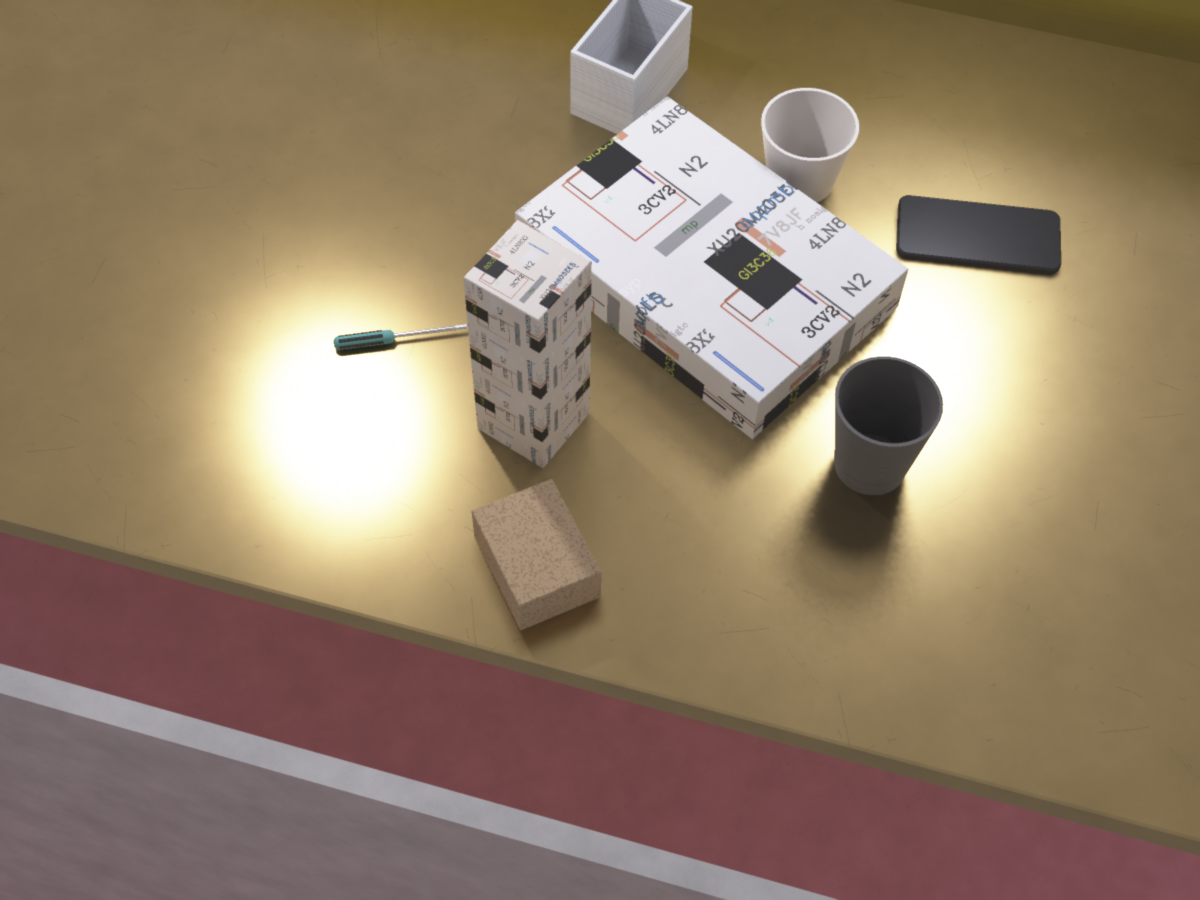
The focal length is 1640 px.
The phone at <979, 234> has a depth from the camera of 5 ft.
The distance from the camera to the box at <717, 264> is 5 ft.
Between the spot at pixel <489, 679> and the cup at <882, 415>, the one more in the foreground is the cup at <882, 415>.
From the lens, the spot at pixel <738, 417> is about 5 ft away.
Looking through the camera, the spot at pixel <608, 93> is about 5 ft away.
